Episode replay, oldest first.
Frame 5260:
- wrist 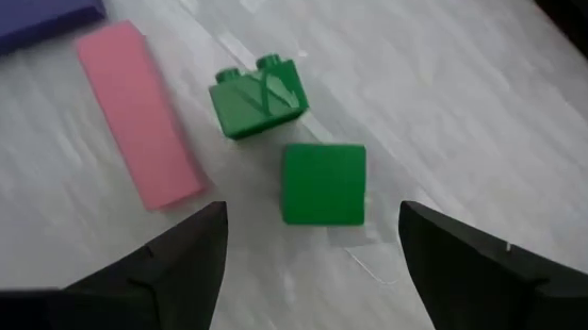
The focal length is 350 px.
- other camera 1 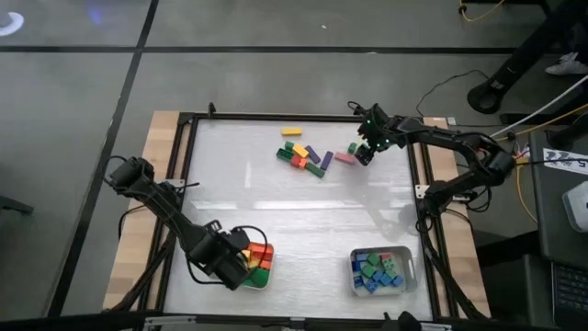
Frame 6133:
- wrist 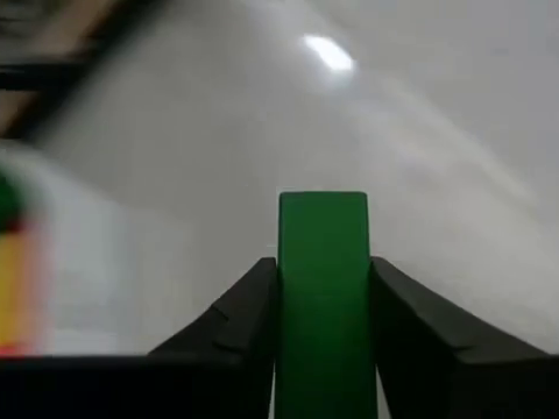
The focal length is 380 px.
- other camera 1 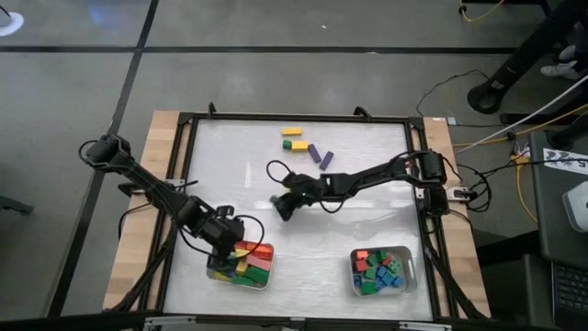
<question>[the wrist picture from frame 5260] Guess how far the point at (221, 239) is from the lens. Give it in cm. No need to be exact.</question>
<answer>around 10 centimeters</answer>
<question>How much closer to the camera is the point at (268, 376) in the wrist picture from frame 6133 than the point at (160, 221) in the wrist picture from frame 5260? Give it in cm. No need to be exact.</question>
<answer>8 centimeters</answer>
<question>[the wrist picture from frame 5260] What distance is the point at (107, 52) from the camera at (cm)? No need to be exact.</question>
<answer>around 14 centimeters</answer>
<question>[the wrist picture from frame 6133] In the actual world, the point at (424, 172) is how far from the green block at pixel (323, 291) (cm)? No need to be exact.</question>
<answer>around 9 centimeters</answer>
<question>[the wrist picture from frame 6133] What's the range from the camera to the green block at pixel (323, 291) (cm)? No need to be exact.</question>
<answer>around 9 centimeters</answer>
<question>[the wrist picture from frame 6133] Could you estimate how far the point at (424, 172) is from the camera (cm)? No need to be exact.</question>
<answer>around 16 centimeters</answer>
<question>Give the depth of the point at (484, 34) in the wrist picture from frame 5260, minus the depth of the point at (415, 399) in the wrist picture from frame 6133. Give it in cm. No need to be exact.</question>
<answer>9 centimeters</answer>
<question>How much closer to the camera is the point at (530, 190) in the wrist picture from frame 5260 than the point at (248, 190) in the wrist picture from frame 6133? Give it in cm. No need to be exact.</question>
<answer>5 centimeters</answer>
